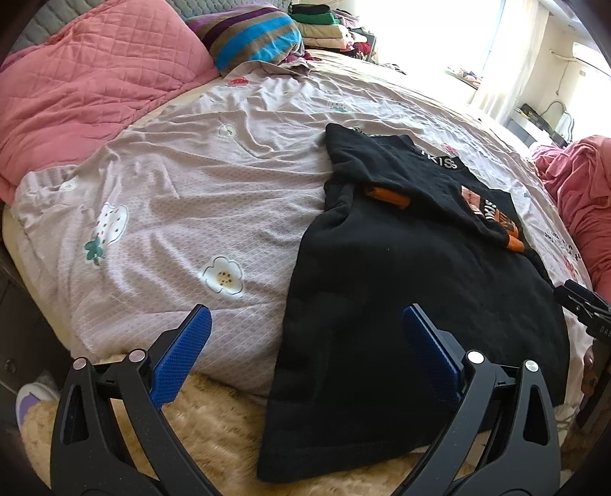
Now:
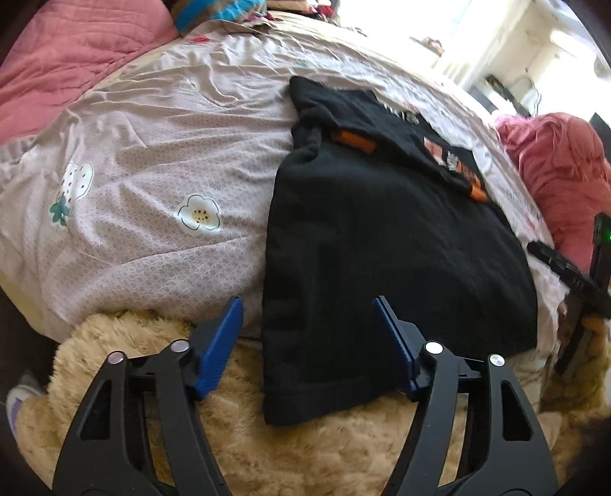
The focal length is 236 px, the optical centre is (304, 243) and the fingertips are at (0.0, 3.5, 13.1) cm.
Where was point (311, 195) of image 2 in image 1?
[334, 265]
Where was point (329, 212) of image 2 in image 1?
[353, 281]
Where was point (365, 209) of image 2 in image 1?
[391, 276]
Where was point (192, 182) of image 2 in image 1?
[219, 242]
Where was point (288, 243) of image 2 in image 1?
[306, 316]
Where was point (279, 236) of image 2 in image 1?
[298, 309]
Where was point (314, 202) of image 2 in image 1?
[337, 271]
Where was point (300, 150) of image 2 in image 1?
[329, 212]
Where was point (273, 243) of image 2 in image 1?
[291, 316]
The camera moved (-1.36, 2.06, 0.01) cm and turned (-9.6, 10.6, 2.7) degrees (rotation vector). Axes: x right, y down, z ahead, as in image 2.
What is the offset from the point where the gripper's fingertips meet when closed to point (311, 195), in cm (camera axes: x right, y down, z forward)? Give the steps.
Same point in image 1: (334, 265)
Lens distortion: small
With the camera's turn undone = (334, 265) rotated by (9.6, -10.6, -2.7) degrees = (290, 225)
Shift in y = 225 − 195 = 30 px
Pixels from centre = 225 − 243 = -18 px
Depth = (focal length × move down − pixels from centre × move ahead) / shift = (236 × 2.06 − (-18) × 0.01) / 30 = (486.16 − (-0.18)) / 30 = 486.34 / 30 = 16.2 cm
Right of the camera = (x − centre x) × depth / focal length = (311 − 304) × 16.2 / 236 = 0.5 cm
Down from the camera = (y − centre y) × depth / focal length = (195 − 243) × 16.2 / 236 = -3.3 cm
From the fingertips = (right, down, depth) − fingertips = (0.5, -3.3, 16.2) − (0.0, 3.5, 13.1) = (0.5, -6.8, 3.1) cm
If I closed now, would that point be between the fingertips? no
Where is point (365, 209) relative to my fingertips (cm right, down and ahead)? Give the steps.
Same point in image 1: (391, 276)
Lens distortion: too large to triangulate
Estimated depth ≈ 18.2 cm
Right of the camera = (x − centre x) × depth / focal length = (365 − 304) × 18.2 / 236 = 4.7 cm
Down from the camera = (y − centre y) × depth / focal length = (209 − 243) × 18.2 / 236 = -2.6 cm
From the fingertips = (right, down, depth) − fingertips = (4.7, -2.6, 18.2) − (0.0, 3.5, 13.1) = (4.7, -6.1, 5.1) cm
If I closed now, would that point be between the fingertips? no
